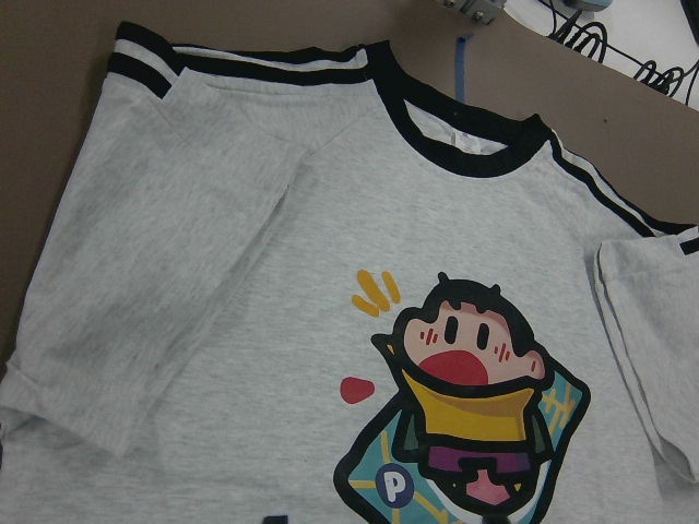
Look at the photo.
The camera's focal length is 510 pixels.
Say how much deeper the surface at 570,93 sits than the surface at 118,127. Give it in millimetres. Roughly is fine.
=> 220
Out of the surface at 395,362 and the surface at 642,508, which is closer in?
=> surface at 395,362
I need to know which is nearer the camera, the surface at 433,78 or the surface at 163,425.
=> surface at 163,425
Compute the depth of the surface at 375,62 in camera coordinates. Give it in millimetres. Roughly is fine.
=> 398
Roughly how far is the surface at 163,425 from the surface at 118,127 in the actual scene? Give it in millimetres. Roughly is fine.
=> 172
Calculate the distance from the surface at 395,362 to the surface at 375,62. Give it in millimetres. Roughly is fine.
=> 233
